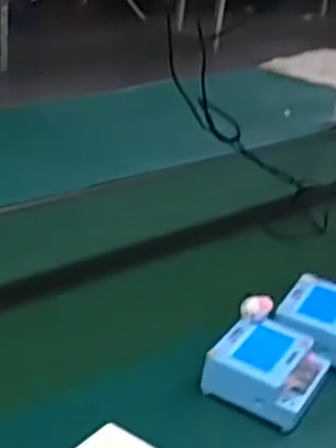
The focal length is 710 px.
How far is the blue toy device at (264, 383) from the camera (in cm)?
71.7
